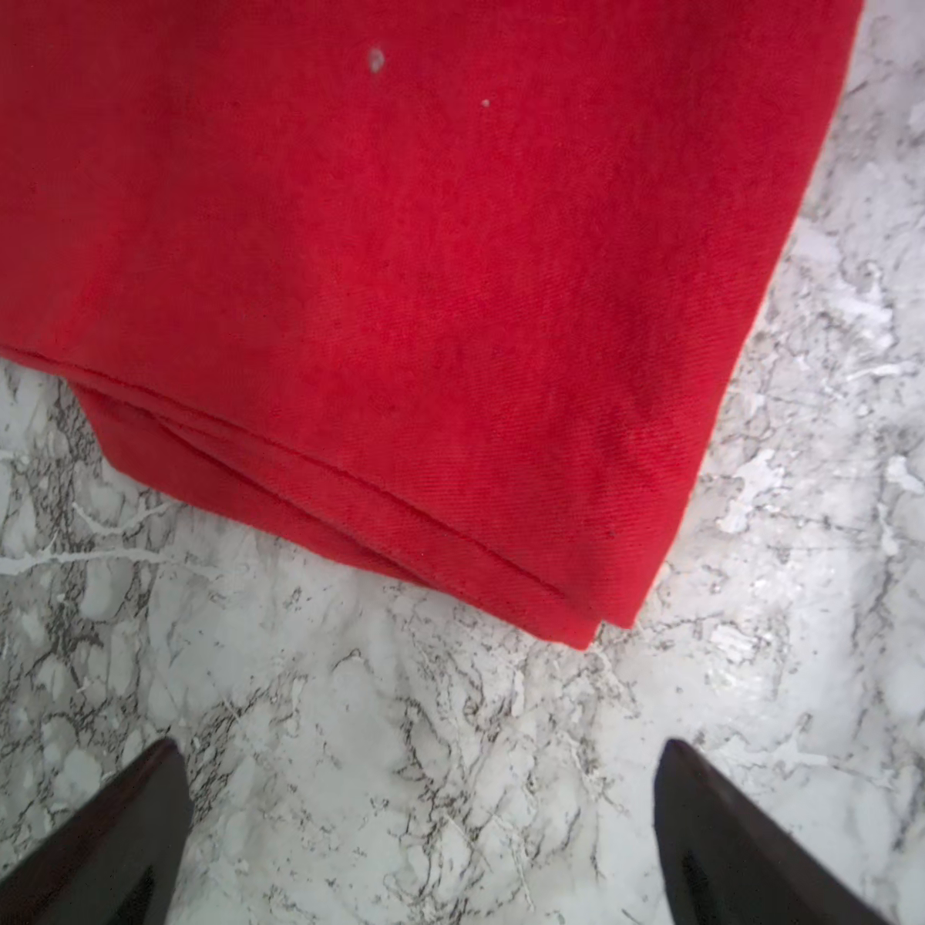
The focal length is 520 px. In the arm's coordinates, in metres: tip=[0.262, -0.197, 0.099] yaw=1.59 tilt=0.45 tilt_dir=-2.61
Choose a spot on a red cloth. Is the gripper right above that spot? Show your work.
Red cloth: pixel (379, 252)
Where the gripper would land: (468, 597)
Error right in the image: about -0.029 m
Error up in the image: about 0.113 m
Image right, in the arm's axes = (cos(yaw), sin(yaw)) = (cos(1.59), sin(1.59)) = (-0.019, 1.000)
Image up, in the arm's axes = (-sin(yaw), cos(yaw)) = (-1.000, -0.019)
Move = error right * image right + error up * image up = -0.029 * (-0.019, 1.000) + 0.113 * (-1.000, -0.019) = (-0.112, -0.031) m
Target = tip + move = (0.262, -0.197) + (-0.112, -0.031) = (0.150, -0.228) m
Length of the move = sqrt((-0.112)^2 + (-0.031)^2) = 0.116 m
Lined up (within 0.02 m)? 0.116 >= 0.02, so no
